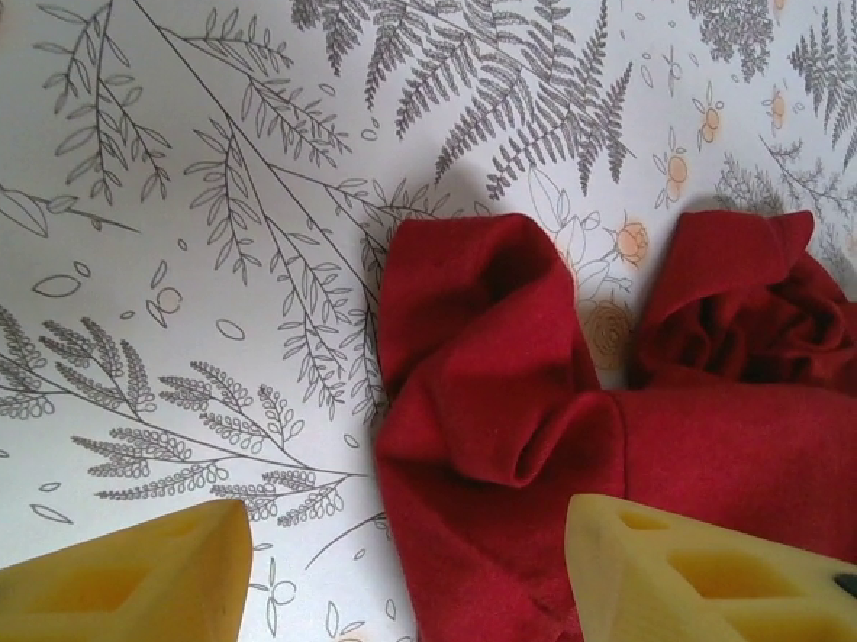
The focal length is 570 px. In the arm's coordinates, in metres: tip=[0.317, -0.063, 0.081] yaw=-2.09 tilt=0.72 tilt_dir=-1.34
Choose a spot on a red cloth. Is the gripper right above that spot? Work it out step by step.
Red cloth: pixel (501, 429)
Going straight down, the gripper lands at: (272, 450)
Gap right in the picture ≈ 0.046 m
Gap up in the picture ≈ 0.006 m
Picture right, in the arm's axes = (cos(yaw), sin(yaw)) = (cos(-2.09), sin(-2.09)) = (-0.496, -0.868)
Picture up, in the arm's axes = (-sin(yaw), cos(yaw)) = (0.868, -0.496)
Move = gap right × picture right + gap up × picture up = 0.046 × (-0.496, -0.868) + 0.006 × (0.868, -0.496) = (-0.018, -0.043) m
Goal = tip + move = (0.317, -0.063) + (-0.018, -0.043) = (0.299, -0.106) m
Length of the move = √((-0.018)² + (-0.043)²) = 0.047 m
Lined up (within 0.02 m)? 0.047 ≥ 0.02, so no
